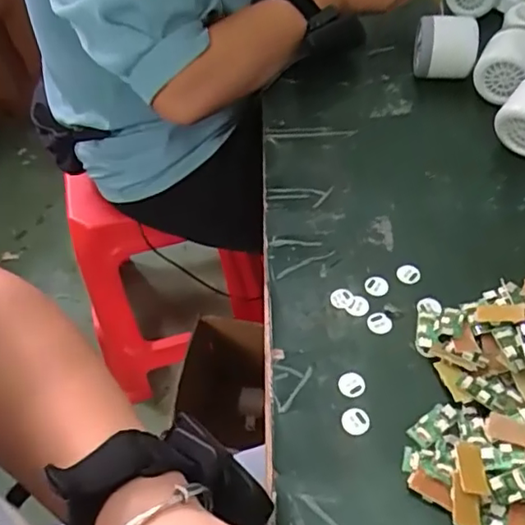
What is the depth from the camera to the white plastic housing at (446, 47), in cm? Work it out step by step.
Edge pixels: (413, 46), (478, 46)
Physical size across the line of sight ~ 6.7 cm
Size in pixels = 478 - 413 = 65 px
Focal length ~ 570 px
Depth = focal length * physical size / size in pixels = 570 * 6.7 / 65 = 58.8 cm
